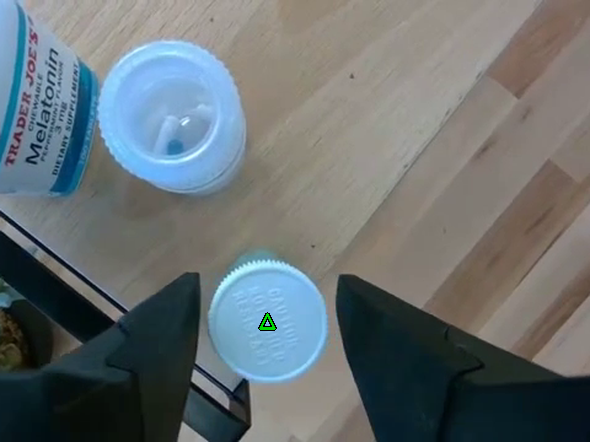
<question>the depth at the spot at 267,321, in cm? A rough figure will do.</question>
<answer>9 cm</answer>
